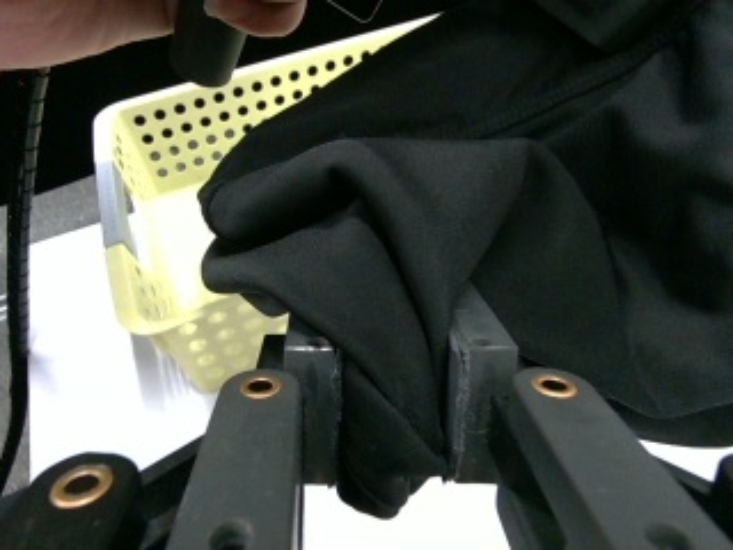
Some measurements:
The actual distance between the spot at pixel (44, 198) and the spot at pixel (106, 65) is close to 51.8 centimeters.
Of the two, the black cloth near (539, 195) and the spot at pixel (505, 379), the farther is the black cloth near (539, 195).
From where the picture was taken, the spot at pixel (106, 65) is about 104.2 centimeters away.
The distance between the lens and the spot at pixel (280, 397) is 6.9 centimeters.
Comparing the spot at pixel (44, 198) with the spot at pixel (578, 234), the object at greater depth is the spot at pixel (44, 198).
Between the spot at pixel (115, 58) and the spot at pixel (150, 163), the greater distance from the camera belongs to the spot at pixel (115, 58).
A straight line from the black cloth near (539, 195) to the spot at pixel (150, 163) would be 33.7 centimeters long.
